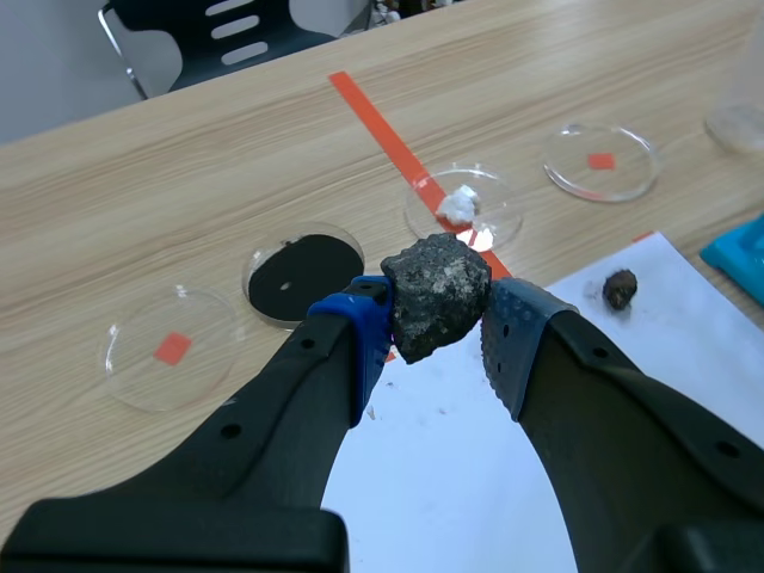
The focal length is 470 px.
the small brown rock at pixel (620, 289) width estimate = 2.4 centimetres
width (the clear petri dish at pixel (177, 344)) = 9.0 centimetres
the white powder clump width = 2.5 centimetres
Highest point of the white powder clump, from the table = 1.5 centimetres
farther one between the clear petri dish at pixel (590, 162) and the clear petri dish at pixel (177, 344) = the clear petri dish at pixel (590, 162)
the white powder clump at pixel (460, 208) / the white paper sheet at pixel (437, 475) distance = 19.1 centimetres
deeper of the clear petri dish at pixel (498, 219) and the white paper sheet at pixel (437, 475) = the clear petri dish
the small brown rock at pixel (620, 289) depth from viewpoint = 30.1 centimetres
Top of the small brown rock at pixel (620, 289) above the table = 2.0 centimetres
